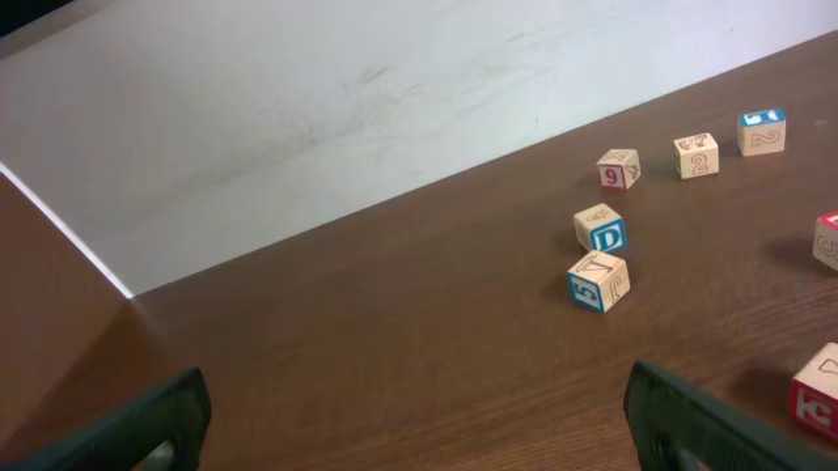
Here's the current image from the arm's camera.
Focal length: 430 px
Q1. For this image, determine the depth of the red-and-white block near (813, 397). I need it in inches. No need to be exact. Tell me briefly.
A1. 8 inches.

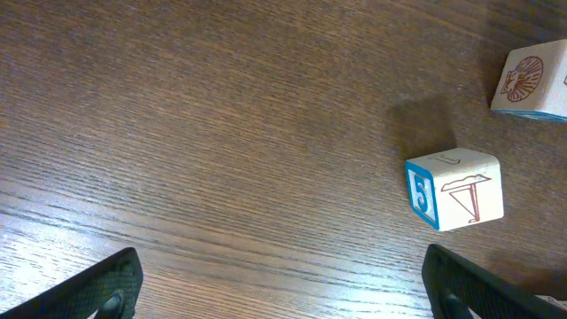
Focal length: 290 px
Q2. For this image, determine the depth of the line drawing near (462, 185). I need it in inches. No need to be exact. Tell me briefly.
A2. 5 inches.

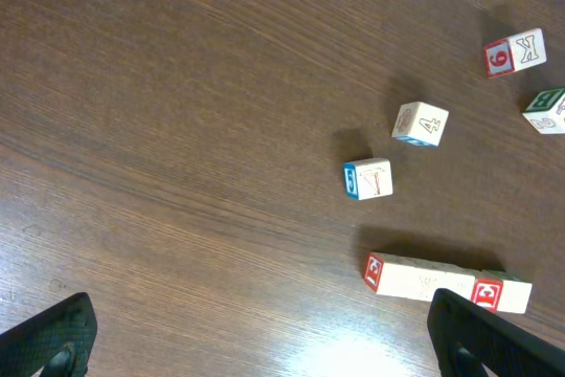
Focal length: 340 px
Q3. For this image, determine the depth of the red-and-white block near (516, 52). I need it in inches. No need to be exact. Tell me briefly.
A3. 11 inches.

